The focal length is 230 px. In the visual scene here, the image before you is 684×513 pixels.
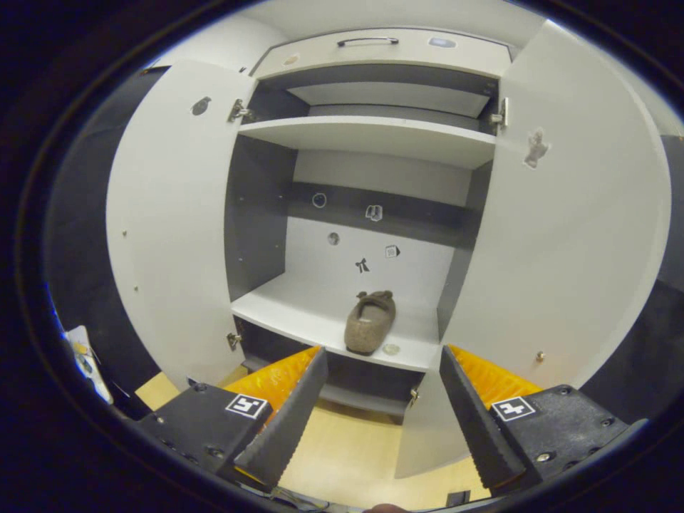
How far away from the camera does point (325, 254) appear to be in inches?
26.81

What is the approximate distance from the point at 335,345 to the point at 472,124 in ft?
2.225

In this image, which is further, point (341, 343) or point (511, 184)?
point (341, 343)

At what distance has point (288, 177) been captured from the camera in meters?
0.638

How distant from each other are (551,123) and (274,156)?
1.963ft

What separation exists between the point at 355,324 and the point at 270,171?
476 millimetres

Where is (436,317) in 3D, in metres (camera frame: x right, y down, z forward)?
(0.244, 0.184, 0.546)

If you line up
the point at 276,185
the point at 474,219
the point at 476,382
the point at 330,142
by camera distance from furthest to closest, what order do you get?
the point at 276,185, the point at 330,142, the point at 474,219, the point at 476,382

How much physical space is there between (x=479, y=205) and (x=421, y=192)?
20.7cm

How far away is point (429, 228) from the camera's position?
555mm

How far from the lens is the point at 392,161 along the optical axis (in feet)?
1.795

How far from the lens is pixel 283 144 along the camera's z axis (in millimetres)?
538

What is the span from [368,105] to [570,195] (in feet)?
2.008

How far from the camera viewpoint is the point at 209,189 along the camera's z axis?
0.373m

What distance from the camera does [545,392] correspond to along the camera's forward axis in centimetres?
4.9

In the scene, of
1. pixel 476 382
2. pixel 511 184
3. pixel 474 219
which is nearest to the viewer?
pixel 476 382

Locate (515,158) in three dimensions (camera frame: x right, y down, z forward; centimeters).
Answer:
(18.0, -12.6, 17.3)

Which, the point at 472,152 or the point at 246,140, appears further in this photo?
the point at 246,140

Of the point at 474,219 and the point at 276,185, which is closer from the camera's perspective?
the point at 474,219

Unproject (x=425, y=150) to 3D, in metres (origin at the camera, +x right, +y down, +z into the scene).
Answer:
(0.157, -0.246, 0.394)

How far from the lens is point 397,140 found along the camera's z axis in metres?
0.362

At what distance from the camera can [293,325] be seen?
471 mm

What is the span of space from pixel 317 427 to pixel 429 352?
387 millimetres
